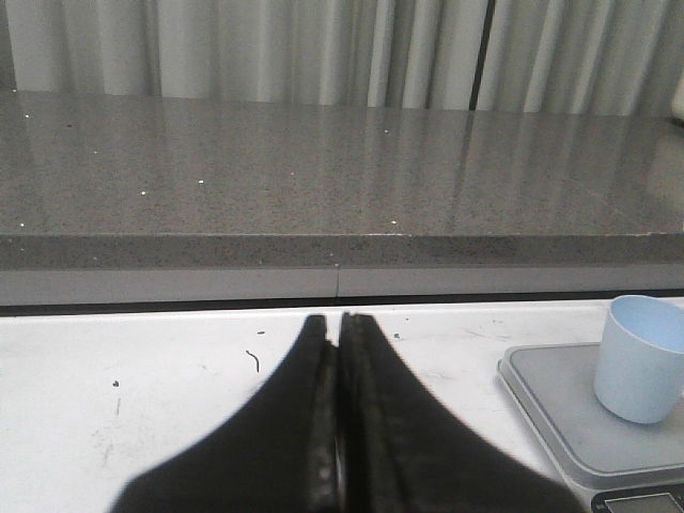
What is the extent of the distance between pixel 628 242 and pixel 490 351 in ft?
0.75

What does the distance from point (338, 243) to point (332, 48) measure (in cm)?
65.6

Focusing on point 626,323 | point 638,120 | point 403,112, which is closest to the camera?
point 626,323

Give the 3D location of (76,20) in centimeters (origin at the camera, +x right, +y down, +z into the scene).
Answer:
(-53.0, -42.2, 105.1)

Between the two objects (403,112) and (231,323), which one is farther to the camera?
(403,112)

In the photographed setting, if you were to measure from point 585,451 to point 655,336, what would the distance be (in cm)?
11.3

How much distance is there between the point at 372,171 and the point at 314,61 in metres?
0.47

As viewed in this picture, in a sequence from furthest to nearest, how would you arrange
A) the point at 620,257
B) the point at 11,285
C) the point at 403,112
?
the point at 403,112
the point at 620,257
the point at 11,285

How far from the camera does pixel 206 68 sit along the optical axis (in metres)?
1.12

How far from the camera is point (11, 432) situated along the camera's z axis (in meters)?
0.42

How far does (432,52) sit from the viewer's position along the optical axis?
3.800ft

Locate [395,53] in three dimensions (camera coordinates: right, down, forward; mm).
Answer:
(117, -395, 1161)

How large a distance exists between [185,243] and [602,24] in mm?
1056

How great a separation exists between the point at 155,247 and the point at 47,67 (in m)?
0.73

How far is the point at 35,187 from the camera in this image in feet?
2.08

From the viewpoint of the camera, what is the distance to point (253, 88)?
3.718 ft

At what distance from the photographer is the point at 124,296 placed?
22.70 inches

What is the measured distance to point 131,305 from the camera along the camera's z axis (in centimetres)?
58.9

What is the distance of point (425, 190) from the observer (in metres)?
0.71

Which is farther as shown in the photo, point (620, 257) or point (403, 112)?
point (403, 112)

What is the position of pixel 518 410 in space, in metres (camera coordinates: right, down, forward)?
(0.161, 0.163, 0.483)

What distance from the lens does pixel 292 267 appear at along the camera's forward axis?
0.59m
